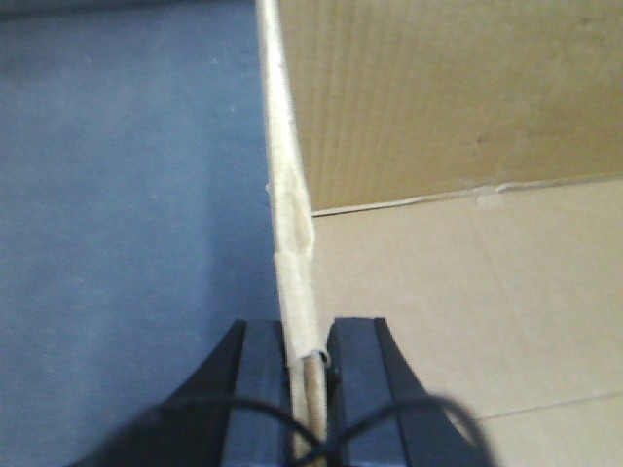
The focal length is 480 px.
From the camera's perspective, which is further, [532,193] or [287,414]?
[532,193]

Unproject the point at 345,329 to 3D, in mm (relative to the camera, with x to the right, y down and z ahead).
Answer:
(10, 24, 101)

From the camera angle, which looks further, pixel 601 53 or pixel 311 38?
pixel 601 53

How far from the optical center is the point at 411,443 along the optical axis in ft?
0.232

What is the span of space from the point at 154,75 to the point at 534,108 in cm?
57.0

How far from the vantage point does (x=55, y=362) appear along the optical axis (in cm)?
45.9

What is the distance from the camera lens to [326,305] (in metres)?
0.313

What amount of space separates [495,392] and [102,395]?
1.100 feet

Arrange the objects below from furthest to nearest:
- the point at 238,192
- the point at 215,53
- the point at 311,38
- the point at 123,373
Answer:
1. the point at 215,53
2. the point at 238,192
3. the point at 123,373
4. the point at 311,38

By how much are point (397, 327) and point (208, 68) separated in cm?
54.8

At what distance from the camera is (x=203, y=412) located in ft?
0.250

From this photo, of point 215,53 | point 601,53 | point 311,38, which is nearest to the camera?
point 311,38

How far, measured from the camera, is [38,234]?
0.549m

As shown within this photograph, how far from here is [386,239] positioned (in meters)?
0.334

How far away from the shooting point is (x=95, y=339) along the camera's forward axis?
1.552 feet

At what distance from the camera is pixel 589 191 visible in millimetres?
361

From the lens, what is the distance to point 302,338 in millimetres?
95

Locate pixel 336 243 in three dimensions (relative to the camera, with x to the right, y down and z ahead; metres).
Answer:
(0.026, 0.022, 0.338)

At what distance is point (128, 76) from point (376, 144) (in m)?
0.538

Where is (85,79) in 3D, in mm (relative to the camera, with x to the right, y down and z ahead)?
(-314, -197, 713)

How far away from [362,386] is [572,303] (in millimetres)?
283

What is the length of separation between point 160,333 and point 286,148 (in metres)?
0.404

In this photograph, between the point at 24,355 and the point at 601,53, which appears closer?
the point at 601,53
